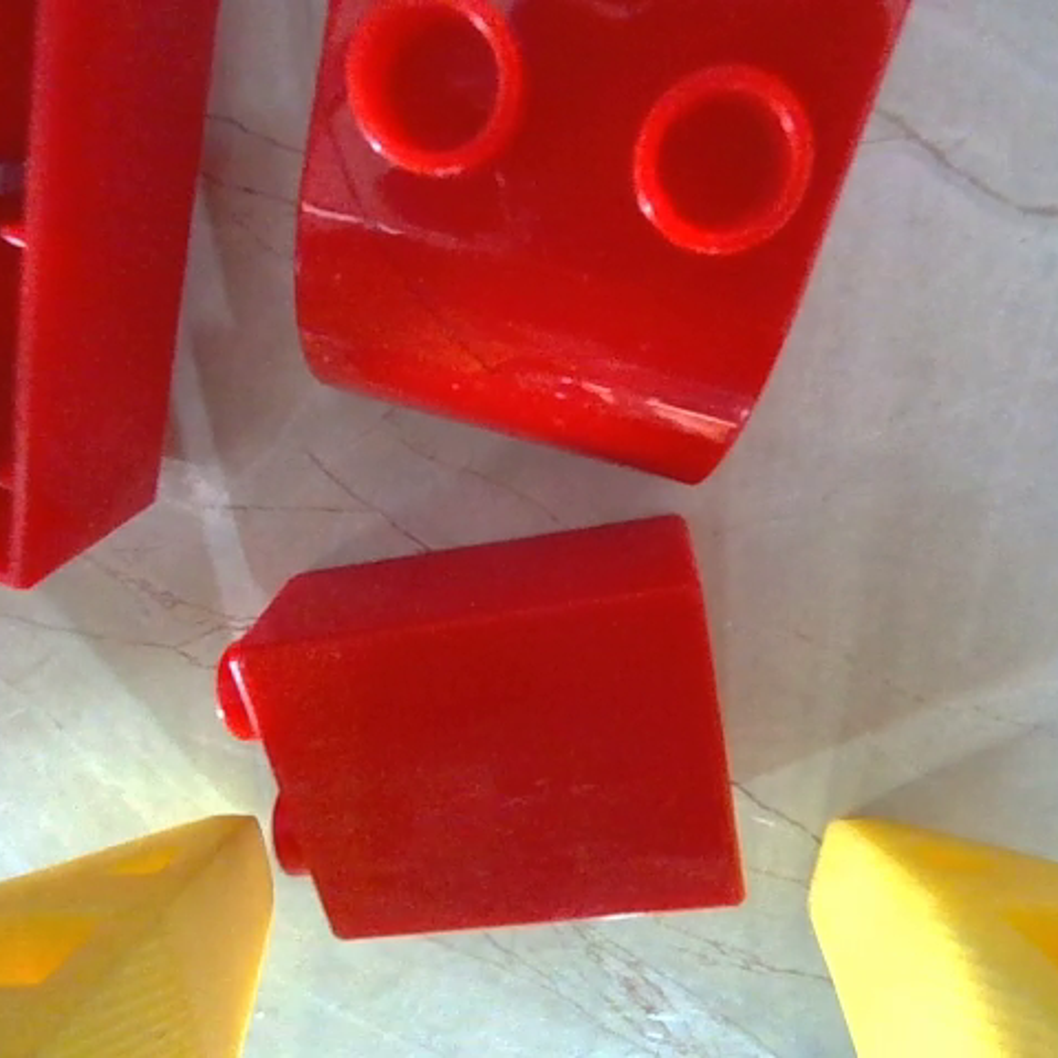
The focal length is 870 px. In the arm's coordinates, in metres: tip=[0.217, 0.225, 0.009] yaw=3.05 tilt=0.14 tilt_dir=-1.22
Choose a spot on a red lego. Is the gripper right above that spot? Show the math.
Red lego: at (488, 721)
Spot straight below the gripper: (543, 858)
Gap right in the image ≈ -0.003 m
Gap up in the image ≈ 0.027 m
Image right, in the arm's axes = (cos(yaw), sin(yaw)) = (cos(3.05), sin(3.05)) = (-0.996, 0.091)
Image up, in the arm's axes = (-sin(yaw), cos(yaw)) = (-0.091, -0.996)
Move = gap right · image right + gap up · image up = -0.003 · (-0.996, 0.091) + 0.027 · (-0.091, -0.996) = (0.001, -0.027) m
Goal = tip + move = (0.217, 0.225) + (0.001, -0.027) = (0.218, 0.198) m
Distance to move = √(0.001² + (-0.027)²) = 0.027 m
Lined up (within 0.02 m)? 0.027 ≥ 0.02, so no
